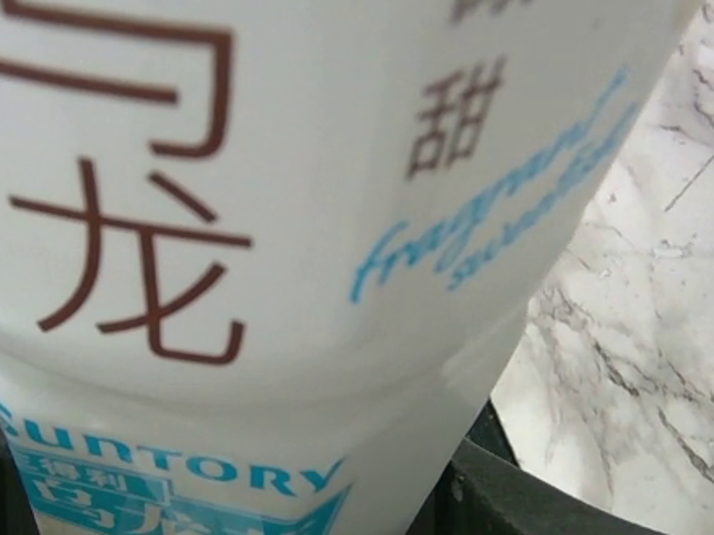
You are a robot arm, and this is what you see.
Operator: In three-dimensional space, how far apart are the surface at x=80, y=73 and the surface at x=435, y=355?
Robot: Around 3.9 cm.
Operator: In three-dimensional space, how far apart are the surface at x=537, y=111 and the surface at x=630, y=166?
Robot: Around 28.8 cm.
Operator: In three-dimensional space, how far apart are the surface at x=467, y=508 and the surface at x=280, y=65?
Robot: Around 6.3 cm.
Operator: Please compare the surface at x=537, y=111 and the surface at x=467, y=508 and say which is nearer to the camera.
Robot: The surface at x=537, y=111.
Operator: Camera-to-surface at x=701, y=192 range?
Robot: Around 29.2 cm.
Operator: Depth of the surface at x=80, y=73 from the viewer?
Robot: Around 4.5 cm.
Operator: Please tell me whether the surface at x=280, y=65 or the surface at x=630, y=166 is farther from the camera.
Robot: The surface at x=630, y=166.
